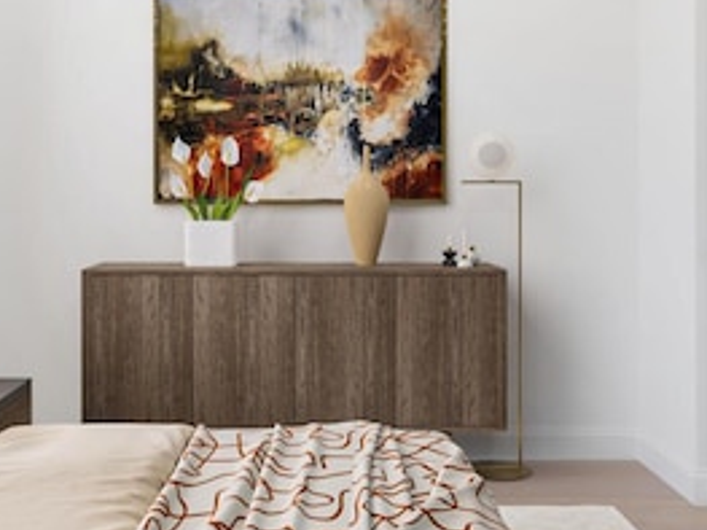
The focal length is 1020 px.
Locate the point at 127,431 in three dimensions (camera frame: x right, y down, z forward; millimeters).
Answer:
(-552, 404, 2495)

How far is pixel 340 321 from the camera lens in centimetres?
405

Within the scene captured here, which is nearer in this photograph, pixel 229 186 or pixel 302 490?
pixel 302 490

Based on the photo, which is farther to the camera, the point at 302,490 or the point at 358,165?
the point at 358,165

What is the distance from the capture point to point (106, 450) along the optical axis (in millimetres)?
2278

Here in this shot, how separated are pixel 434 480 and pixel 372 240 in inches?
81.9

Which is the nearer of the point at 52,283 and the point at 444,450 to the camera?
the point at 444,450

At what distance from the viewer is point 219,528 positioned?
1.82 metres

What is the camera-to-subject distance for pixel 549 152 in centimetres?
448

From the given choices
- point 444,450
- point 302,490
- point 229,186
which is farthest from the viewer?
point 229,186

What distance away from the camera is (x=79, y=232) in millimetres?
4388

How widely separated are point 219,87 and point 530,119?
1363mm

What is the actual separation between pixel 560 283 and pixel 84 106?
2.21 metres

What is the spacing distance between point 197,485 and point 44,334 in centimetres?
250

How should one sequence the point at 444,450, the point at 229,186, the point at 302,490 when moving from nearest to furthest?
the point at 302,490
the point at 444,450
the point at 229,186

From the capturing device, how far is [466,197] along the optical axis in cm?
448

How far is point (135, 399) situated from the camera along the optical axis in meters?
4.00

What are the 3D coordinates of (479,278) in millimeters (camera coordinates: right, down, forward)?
(495, 49, 4088)

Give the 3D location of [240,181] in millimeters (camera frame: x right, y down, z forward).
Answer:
(-472, -349, 4222)

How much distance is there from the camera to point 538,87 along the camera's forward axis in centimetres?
446

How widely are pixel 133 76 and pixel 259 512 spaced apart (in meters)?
2.84

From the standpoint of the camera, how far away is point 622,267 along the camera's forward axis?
4.53 m

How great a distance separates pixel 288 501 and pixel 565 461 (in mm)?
2735
